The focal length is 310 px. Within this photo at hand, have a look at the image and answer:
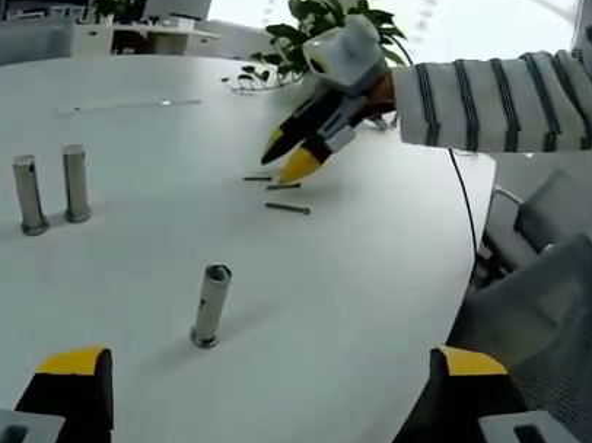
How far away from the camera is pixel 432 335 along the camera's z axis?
251 millimetres

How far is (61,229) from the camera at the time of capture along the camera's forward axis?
0.205 meters

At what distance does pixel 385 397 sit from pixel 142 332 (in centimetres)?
17.0

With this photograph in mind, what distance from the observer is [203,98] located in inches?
23.84

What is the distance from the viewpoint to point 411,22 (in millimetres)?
2041

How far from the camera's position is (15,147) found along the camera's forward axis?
261 mm

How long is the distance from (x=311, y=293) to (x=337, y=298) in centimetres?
2.4

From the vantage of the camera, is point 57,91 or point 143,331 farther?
point 57,91

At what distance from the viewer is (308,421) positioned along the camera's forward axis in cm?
15.8

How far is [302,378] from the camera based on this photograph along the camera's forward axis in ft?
0.600

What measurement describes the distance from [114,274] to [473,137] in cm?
36.4

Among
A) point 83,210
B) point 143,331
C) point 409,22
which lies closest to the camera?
point 143,331

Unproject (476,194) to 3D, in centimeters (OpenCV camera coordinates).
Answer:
(47.9, -6.9, 71.9)

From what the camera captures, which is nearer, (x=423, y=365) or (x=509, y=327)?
(x=423, y=365)

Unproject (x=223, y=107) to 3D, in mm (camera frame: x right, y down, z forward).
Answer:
(-145, -236, 593)

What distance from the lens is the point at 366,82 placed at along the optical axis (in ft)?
0.981

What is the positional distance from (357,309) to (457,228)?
319 mm

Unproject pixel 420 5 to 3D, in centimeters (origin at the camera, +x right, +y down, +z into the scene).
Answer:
(108.0, -175.9, 194.3)

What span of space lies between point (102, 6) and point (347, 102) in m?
3.452

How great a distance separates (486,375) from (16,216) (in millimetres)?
337

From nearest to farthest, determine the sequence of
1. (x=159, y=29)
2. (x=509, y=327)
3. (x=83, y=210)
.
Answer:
(x=83, y=210)
(x=509, y=327)
(x=159, y=29)

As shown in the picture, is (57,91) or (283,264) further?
(57,91)

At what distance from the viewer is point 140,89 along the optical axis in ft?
1.831
